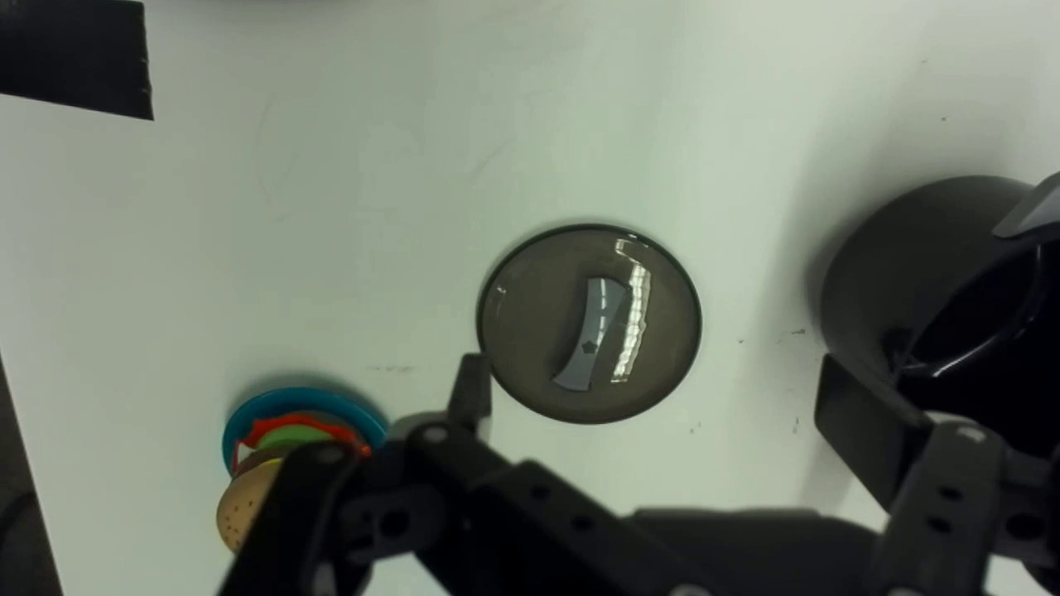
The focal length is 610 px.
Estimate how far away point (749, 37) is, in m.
0.252
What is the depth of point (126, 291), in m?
0.320
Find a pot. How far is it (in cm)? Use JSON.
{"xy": [903, 273], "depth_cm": 22.7}
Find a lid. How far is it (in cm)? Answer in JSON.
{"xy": [530, 331], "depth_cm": 31.5}
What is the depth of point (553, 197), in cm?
28.5
